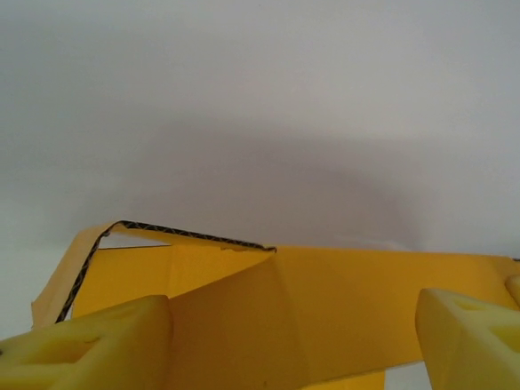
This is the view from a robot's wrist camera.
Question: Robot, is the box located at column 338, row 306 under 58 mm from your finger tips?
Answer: Yep

